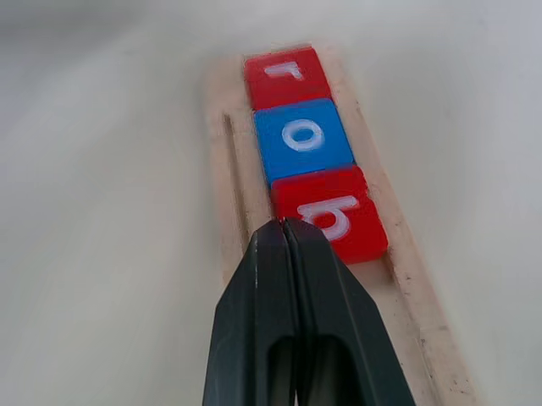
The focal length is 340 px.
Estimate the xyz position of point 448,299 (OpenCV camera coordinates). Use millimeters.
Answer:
(55, 29, 101)

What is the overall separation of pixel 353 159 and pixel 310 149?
0.015 meters

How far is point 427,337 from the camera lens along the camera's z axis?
98 mm

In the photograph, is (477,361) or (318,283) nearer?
(318,283)

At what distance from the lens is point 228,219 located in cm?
12.0

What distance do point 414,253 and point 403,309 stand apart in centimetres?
1.8

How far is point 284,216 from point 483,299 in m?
0.065

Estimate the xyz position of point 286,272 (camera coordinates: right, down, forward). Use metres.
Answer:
(0.004, 0.014, 0.066)

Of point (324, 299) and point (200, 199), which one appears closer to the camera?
point (324, 299)

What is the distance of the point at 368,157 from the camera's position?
125 millimetres

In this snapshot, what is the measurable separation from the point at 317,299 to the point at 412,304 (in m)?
0.056

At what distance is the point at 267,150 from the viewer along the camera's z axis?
0.121 metres

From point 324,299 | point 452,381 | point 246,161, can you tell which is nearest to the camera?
point 324,299

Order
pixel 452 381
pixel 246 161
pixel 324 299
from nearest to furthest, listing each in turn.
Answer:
pixel 324 299, pixel 452 381, pixel 246 161

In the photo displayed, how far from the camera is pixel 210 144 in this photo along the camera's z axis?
14.5 centimetres

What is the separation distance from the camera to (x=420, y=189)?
0.387 ft

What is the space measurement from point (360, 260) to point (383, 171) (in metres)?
0.038

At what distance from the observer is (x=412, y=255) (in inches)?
4.26

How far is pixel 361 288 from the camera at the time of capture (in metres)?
0.069

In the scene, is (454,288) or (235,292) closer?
(235,292)

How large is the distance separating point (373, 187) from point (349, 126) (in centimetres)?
2.8

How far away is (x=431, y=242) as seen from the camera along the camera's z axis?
10.9 centimetres

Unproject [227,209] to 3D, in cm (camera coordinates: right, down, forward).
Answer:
(-1.4, 0.2, 12.2)
